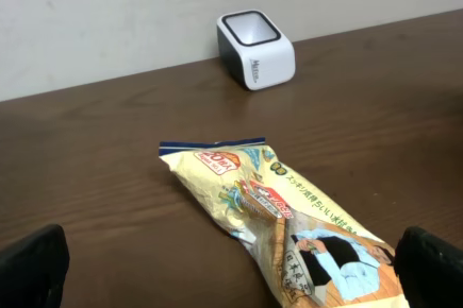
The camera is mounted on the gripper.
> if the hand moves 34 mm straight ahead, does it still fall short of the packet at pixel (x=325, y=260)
yes
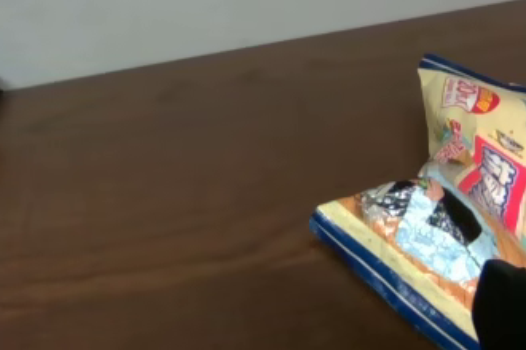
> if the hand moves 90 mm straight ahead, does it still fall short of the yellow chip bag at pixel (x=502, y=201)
yes
